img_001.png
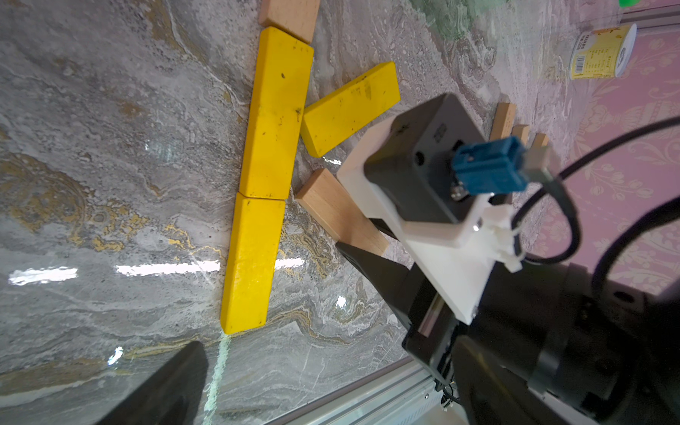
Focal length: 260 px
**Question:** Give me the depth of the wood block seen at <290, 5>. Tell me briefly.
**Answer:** Approximately 13.8 cm.

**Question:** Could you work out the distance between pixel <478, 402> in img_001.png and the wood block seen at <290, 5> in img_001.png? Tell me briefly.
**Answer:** They're about 18.7 cm apart.

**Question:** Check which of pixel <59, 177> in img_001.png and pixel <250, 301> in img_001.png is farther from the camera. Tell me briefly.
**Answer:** It's pixel <250, 301> in img_001.png.

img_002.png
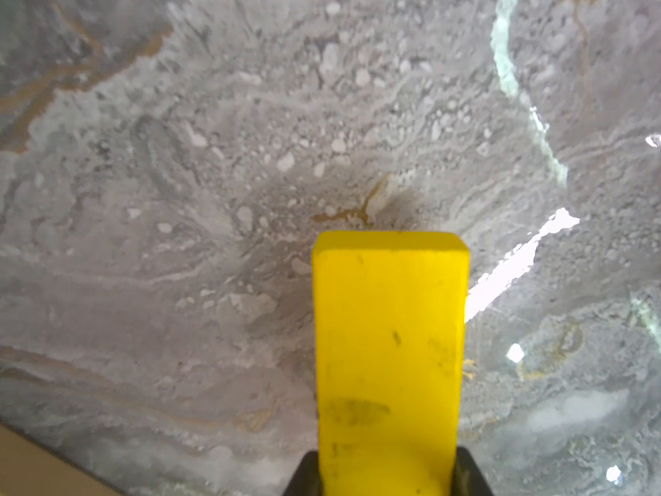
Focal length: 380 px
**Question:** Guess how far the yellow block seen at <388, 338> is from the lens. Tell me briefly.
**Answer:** I'd say 7.4 cm.

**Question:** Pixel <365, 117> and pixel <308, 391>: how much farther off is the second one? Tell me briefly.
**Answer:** Something like 2.3 cm.

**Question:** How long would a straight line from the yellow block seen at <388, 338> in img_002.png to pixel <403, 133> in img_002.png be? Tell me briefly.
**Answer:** It's about 4.3 cm.

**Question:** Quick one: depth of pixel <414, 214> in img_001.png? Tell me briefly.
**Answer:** Estimated at 9.5 cm.

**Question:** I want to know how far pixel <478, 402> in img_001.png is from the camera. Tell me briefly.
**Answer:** 8.5 cm or so.

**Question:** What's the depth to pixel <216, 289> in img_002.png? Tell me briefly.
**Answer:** 10.0 cm from the camera.

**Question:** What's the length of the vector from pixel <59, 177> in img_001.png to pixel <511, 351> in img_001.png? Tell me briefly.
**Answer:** Looks like 22.1 cm.

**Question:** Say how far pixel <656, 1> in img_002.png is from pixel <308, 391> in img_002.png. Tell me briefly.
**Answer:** They're about 12.3 cm apart.

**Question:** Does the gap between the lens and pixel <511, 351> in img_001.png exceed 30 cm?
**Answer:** no

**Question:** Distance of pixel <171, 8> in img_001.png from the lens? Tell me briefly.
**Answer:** The depth is 11.8 cm.

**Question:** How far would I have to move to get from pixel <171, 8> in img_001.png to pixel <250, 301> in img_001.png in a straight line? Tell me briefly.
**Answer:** roughly 16.4 cm

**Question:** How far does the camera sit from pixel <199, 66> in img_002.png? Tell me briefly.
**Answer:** That's 8.4 cm.

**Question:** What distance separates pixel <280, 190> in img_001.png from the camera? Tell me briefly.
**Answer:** Somewhere near 16.8 cm.

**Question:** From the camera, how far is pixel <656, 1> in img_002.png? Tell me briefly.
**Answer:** Somewhere near 7.6 cm.

